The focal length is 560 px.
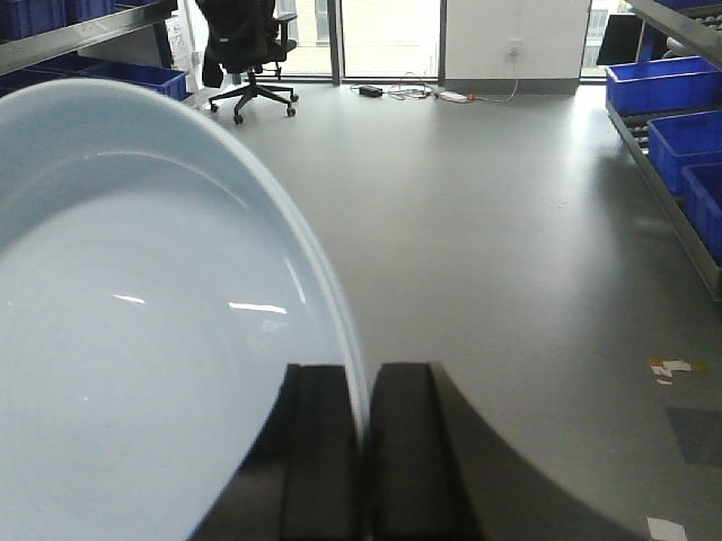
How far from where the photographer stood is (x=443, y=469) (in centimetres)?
8.2

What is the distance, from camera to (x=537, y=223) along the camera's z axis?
2274 millimetres

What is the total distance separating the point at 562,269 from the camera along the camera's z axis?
1.959 metres

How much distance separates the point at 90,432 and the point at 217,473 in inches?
1.59

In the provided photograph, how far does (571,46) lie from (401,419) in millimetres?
4181

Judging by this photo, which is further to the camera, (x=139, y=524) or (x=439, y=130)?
(x=439, y=130)

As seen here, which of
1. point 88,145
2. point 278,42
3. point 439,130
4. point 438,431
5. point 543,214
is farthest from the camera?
point 278,42

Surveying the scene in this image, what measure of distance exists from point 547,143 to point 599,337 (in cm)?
167.9

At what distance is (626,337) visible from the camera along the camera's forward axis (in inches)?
64.16

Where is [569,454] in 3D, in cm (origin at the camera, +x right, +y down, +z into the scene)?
(47.7, 46.6, 129.1)

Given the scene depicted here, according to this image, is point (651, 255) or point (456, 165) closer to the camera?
point (651, 255)

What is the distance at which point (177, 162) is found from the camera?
150 millimetres

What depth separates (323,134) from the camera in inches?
135.47

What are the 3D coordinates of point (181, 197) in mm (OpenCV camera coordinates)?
(-50, -15, 154)

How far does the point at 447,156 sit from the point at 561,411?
1843 mm

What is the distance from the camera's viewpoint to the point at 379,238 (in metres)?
2.242

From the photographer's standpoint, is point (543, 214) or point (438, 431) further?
point (543, 214)

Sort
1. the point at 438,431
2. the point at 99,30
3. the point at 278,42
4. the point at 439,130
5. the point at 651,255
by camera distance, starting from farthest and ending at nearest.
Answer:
the point at 278,42
the point at 439,130
the point at 99,30
the point at 651,255
the point at 438,431

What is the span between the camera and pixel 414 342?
167.1cm

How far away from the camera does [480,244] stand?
215.8 cm

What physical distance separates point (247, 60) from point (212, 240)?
370.7cm

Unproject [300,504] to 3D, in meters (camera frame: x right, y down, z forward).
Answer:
(-0.008, 0.034, 0.076)

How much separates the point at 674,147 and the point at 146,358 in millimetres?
2406
